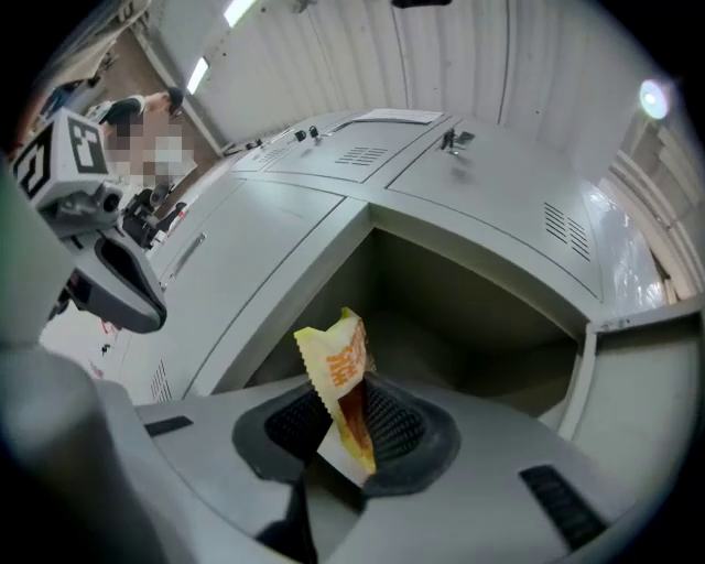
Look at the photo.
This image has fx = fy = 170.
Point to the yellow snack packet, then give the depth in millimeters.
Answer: x=342, y=375, 91 millimeters
